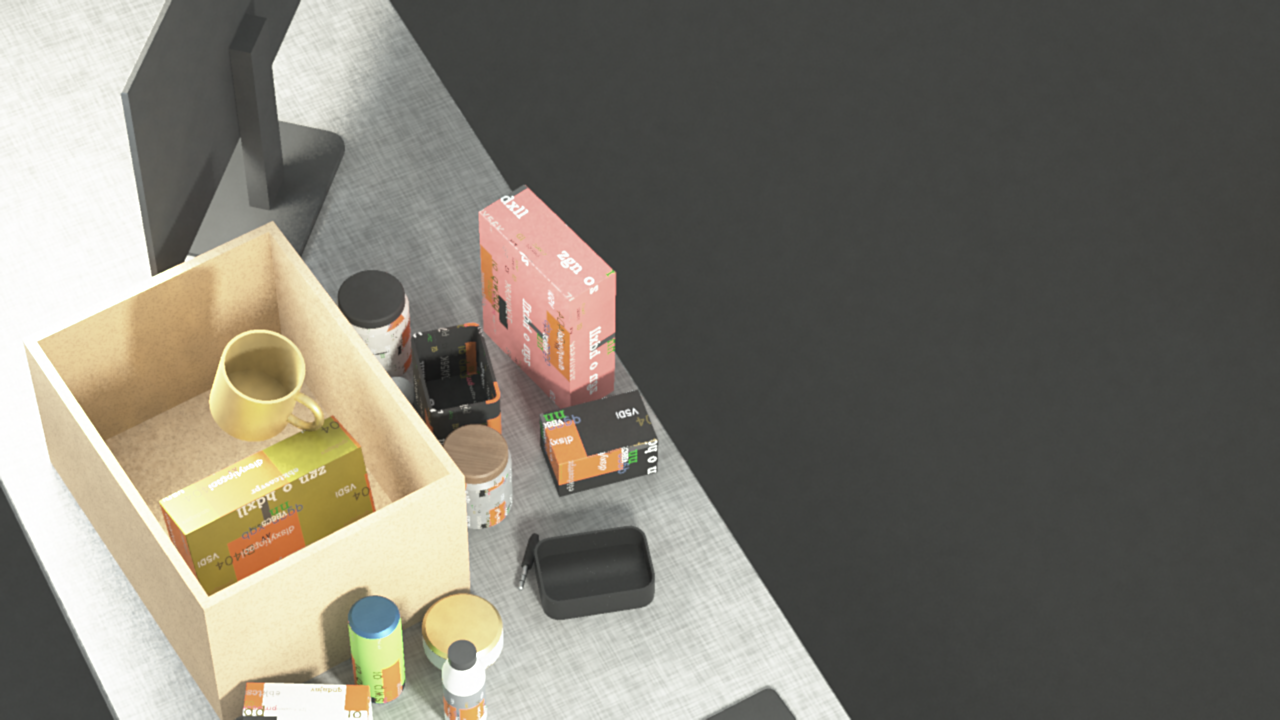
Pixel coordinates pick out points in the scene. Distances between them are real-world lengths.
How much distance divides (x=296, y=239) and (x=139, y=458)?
34.4cm

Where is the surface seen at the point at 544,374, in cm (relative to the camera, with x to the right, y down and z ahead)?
(-10.6, 1.6, 363.6)

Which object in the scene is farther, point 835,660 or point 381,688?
point 835,660

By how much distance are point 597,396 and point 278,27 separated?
22.77 inches

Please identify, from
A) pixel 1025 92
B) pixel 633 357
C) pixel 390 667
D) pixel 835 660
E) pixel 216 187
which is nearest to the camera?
pixel 390 667

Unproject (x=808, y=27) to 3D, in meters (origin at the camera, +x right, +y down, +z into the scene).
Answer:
(0.271, -0.535, 5.253)

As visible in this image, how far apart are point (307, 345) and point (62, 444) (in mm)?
290

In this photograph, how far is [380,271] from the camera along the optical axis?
361.7cm

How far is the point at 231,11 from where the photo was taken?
11.741 feet

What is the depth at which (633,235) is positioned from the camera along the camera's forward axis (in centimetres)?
498.6

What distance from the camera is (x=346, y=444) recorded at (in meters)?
3.413

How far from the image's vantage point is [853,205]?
5028 millimetres

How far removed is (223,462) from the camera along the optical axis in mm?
3597

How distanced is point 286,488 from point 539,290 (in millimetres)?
361

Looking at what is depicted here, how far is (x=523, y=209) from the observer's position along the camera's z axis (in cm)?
354.9

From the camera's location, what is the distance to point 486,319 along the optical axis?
12.106ft

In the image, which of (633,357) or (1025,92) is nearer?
(633,357)
